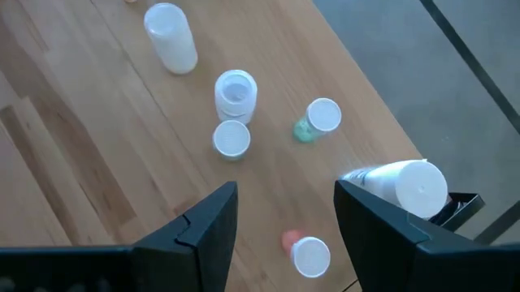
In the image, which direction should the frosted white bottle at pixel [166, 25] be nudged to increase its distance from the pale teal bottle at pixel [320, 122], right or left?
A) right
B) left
B) left
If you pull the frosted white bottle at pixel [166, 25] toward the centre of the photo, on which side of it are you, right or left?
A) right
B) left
A) right
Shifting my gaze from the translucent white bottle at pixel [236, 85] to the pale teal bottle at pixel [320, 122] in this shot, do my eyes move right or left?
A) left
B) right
B) right
